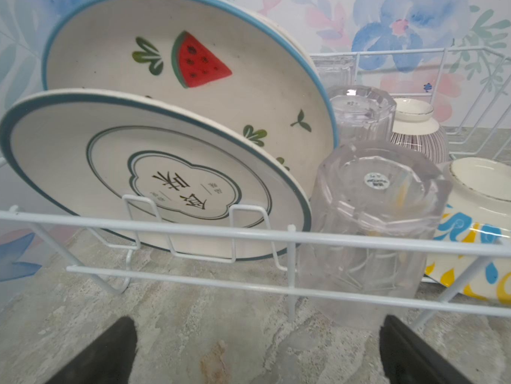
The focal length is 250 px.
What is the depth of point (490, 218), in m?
0.166
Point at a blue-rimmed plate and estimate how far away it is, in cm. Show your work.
Location: (93, 147)
Opposite edges: (0, 147), (282, 166)
Apparent size = √((282 − 0)² + (166 − 147)²) = 283 px
Actual size ≈ 14.2 cm
Depth = focal length × actual size ÷ apparent size = 250 × 14.2 ÷ 283 = 12.5 cm
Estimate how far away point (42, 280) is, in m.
0.233
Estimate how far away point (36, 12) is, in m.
0.271
